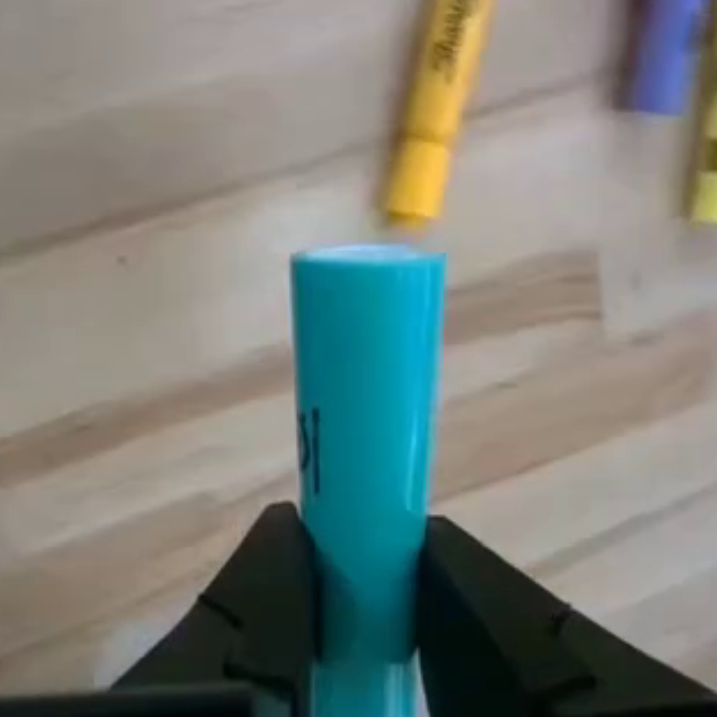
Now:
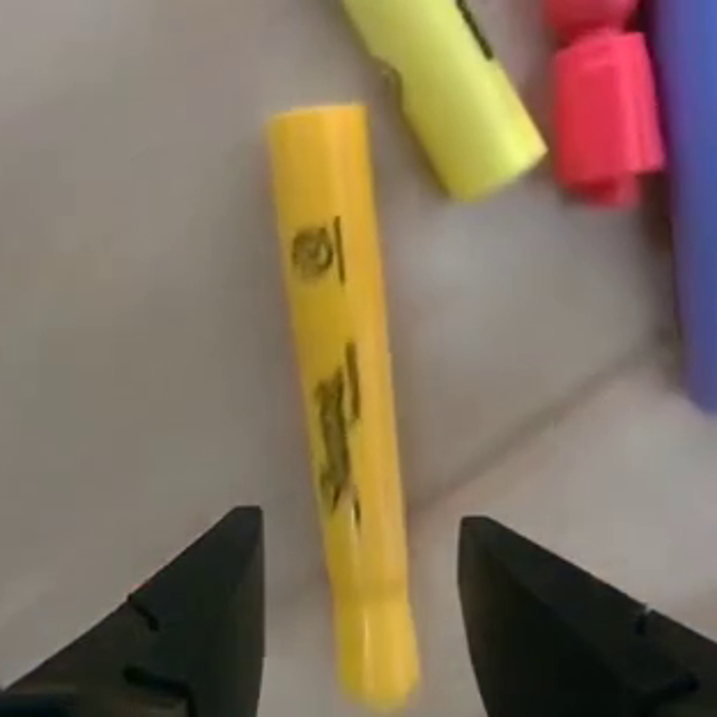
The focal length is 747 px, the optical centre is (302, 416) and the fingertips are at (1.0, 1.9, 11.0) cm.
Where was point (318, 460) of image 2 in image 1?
[438, 28]
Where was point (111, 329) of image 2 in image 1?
out of view
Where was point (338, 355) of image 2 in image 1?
out of view
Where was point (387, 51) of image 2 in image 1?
out of view
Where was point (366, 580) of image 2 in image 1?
[434, 126]
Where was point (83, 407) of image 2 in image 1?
out of view
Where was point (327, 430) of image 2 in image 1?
[454, 12]
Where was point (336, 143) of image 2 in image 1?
out of view
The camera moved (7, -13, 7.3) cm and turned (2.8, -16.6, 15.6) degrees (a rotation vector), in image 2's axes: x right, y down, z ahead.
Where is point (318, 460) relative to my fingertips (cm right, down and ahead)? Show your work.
In image 1: (438, 28)
Lens distortion: small
Corrected for the turn = (438, 28) rotated by (-2.8, 16.6, -15.6) degrees = (555, -8)
Shift in y = -8 - 460 = -468 px
Pixels from centre = -8 - 416 = -424 px
Depth = (focal length * move down - pixels from centre * move ahead) / shift = (747 * (-13) - (-424) * 7.3) / (-468) = (-9711 - (-3095.2)) / (-468) = -6615.8 / (-468) = 14.1 cm
Right of the camera = (x - centre x) * depth / focal length = (318 - 302) * 14.1 / 747 = 0.3 cm
Down from the camera = (y - centre y) * depth / focal length = (460 - 416) * 14.1 / 747 = 0.8 cm
From the fingertips = (right, down, depth) - fingertips = (0.3, 0.8, 14.1) - (1.0, 1.9, 11.0) = (-0.7, -1.1, 3.1) cm
Between the fingers? no
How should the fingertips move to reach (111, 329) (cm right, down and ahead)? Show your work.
In image 1: out of view, so can't triangulate
Depth by eye ≈ 14.5 cm
Right of the camera = (x - centre x) * depth / focal length = (111 - 302) * 14.5 / 747 = -3.7 cm
Down from the camera = (y - centre y) * depth / focal length = (329 - 416) * 14.5 / 747 = -1.7 cm
From the fingertips = (right, down, depth) - fingertips = (-3.7, -1.7, 14.5) - (1.0, 1.9, 11.0) = (-4.7, -3.6, 3.5) cm
Between the fingers? no
